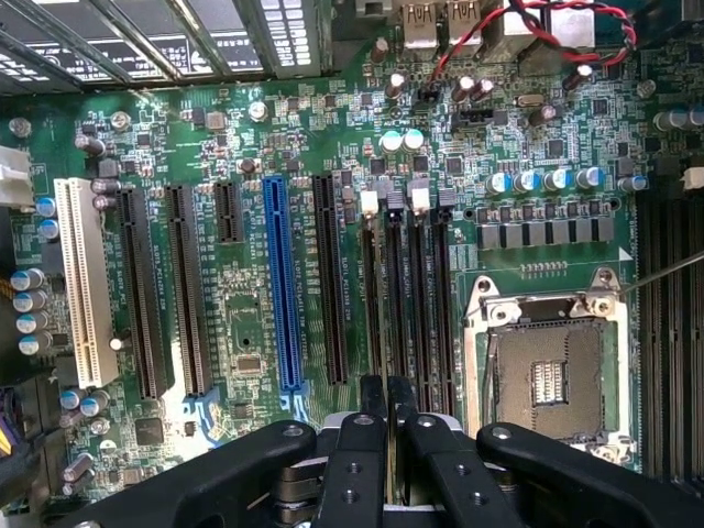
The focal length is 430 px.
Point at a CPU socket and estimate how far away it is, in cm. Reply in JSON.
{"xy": [547, 369], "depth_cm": 19.7}
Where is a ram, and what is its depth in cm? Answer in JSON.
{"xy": [382, 325], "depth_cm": 19.2}
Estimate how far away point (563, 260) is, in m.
0.195
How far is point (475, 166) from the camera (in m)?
0.191
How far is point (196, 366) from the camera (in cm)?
18.6
